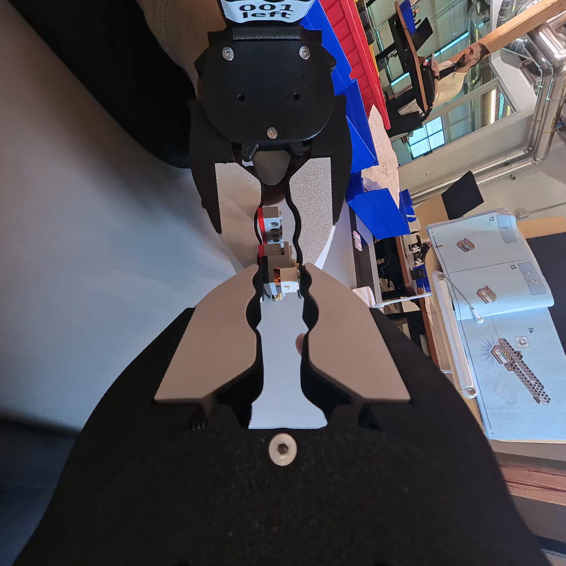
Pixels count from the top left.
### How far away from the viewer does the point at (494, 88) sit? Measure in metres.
4.364 m

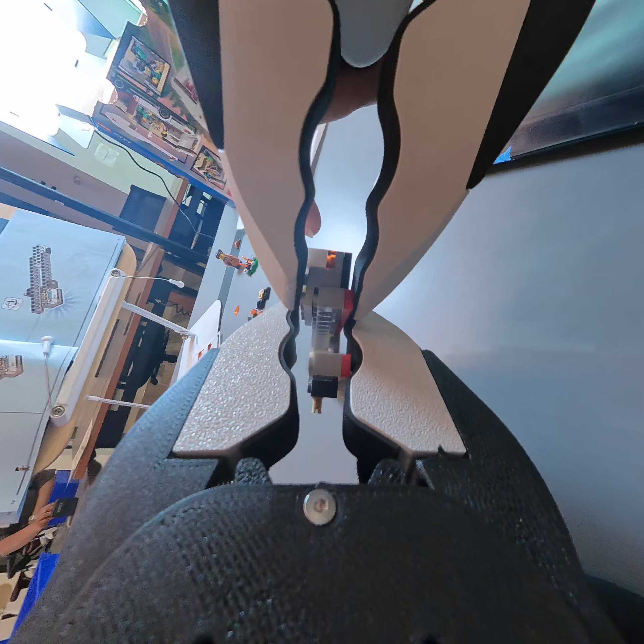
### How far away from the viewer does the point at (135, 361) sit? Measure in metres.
1.614 m

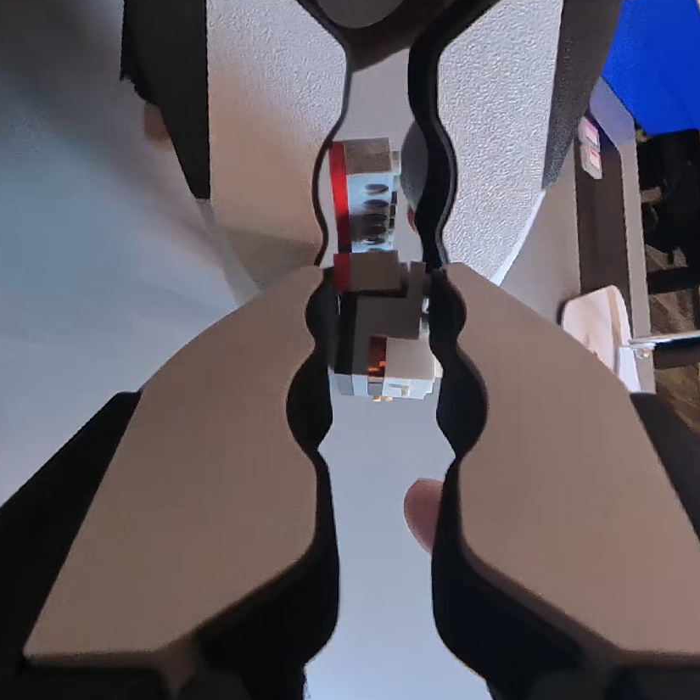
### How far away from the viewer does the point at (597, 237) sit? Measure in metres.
0.562 m

